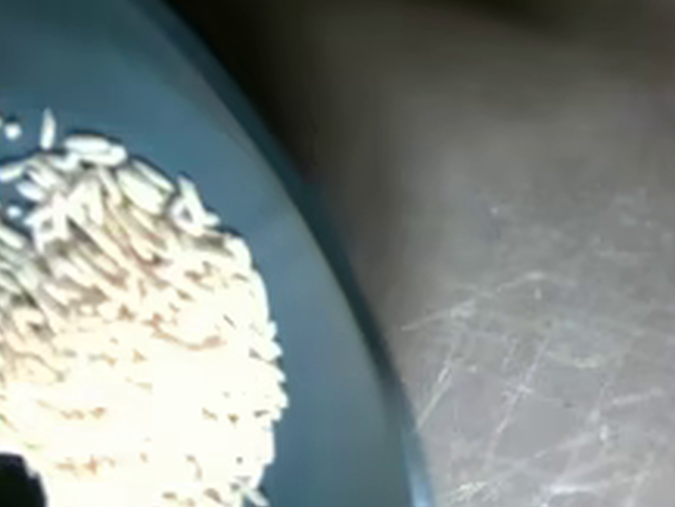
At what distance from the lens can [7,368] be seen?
0.508 feet

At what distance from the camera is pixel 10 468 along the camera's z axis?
98mm

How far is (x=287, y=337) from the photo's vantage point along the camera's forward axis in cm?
14.9

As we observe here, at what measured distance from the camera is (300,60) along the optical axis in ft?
0.475

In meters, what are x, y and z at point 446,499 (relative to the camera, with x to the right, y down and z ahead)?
(0.018, 0.039, 0.168)

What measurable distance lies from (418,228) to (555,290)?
2.4 cm

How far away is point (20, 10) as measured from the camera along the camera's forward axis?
0.130 metres

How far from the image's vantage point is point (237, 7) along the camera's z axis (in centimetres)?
14.3

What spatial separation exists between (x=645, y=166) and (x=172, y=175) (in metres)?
0.069

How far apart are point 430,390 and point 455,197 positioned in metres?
0.032

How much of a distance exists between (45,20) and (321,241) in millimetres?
47

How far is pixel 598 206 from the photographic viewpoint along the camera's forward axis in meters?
0.151

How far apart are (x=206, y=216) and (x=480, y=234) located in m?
0.041

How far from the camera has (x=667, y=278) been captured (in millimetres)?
154

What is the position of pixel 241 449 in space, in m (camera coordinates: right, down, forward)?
(-0.014, 0.029, 0.157)

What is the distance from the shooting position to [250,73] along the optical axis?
0.478 ft

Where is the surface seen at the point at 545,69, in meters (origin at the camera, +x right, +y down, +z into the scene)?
(0.031, -0.027, 0.144)

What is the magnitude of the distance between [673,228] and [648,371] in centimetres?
2.4
